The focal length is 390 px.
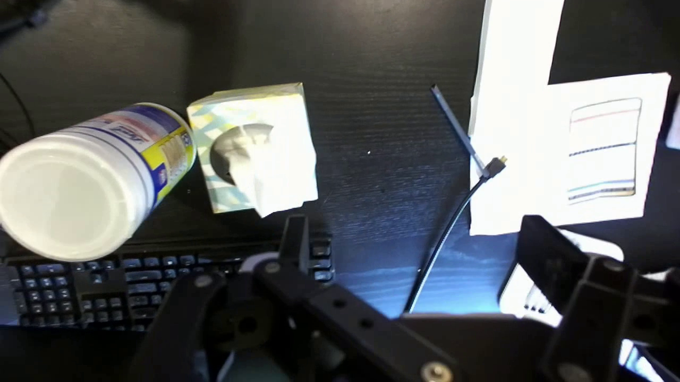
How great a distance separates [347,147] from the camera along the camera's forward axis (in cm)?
53.5

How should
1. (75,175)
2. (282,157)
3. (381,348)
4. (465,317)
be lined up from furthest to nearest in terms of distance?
(282,157) > (75,175) > (465,317) > (381,348)

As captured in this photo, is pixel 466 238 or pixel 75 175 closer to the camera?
pixel 75 175

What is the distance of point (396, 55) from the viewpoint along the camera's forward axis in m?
0.501

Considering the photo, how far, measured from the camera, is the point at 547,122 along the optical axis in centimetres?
54.7

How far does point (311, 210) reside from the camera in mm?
564

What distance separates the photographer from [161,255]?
0.536 metres

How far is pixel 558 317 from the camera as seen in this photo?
636 millimetres

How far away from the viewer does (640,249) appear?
644 mm

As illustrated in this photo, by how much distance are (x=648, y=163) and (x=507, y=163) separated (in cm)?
21.9

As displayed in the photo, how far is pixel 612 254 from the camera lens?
63.0cm

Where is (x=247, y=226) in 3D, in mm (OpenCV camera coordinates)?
(-136, 50, 561)

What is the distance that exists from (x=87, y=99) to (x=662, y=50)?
0.757 m

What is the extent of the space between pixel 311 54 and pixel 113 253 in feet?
1.246

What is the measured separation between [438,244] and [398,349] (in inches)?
21.58

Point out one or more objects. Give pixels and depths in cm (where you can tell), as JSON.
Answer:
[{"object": "cable", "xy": [447, 232]}, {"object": "thin grey stick", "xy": [456, 125], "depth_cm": 53.4}]

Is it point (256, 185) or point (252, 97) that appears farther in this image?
point (252, 97)

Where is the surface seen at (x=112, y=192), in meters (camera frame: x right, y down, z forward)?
(-0.184, 0.001, 0.312)
